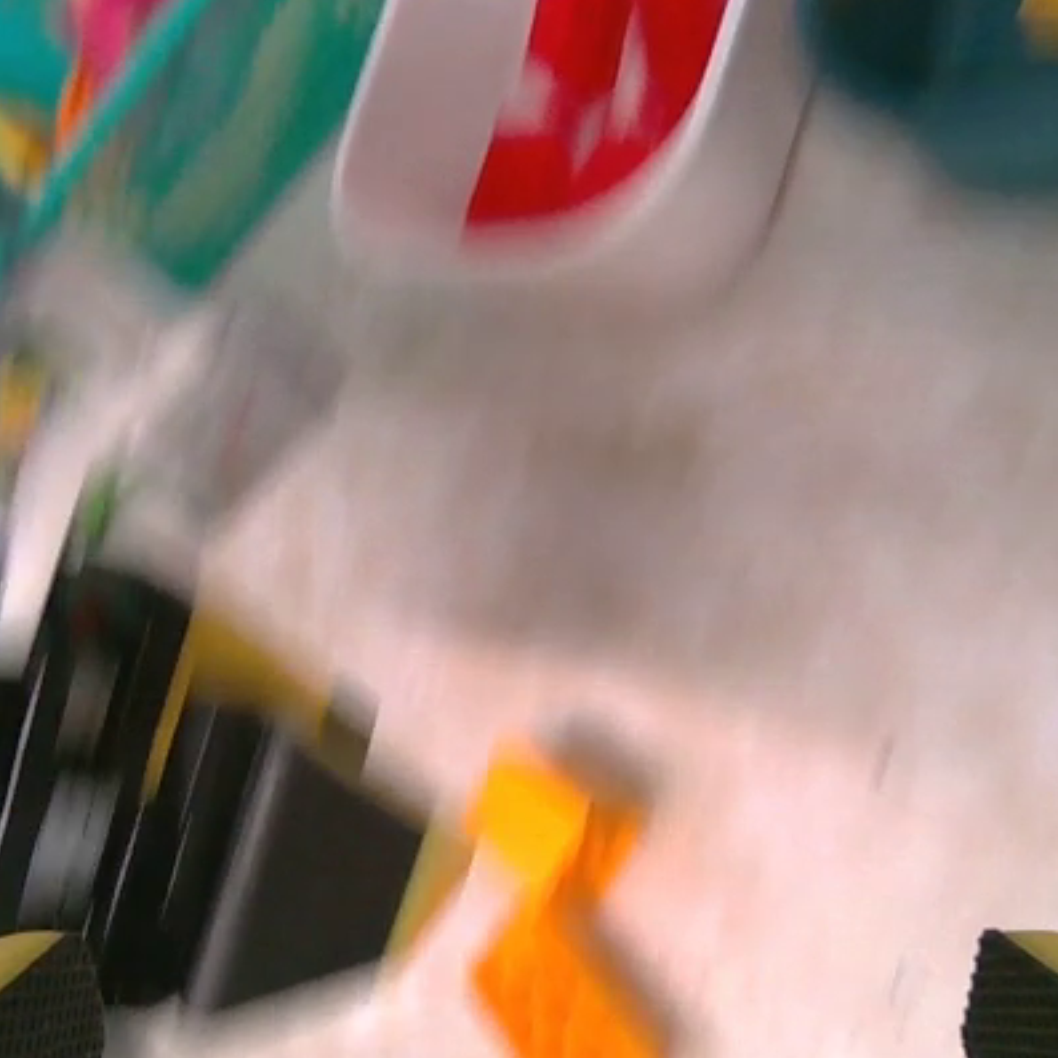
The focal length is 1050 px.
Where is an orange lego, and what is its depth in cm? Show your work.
Pixel: (579, 1038)
Edges: (516, 1055), (624, 987)
Apparent span = sqrt((624 - 516)**2 + (1055 - 987)**2) = 128 px
Physical span ~ 3.7 cm
Distance = focal length * physical span / apparent span = 1050 * 3.7 / 128 = 30.4 cm
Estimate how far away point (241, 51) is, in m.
0.443
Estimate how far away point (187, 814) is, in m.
0.179
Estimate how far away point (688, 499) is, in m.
0.333
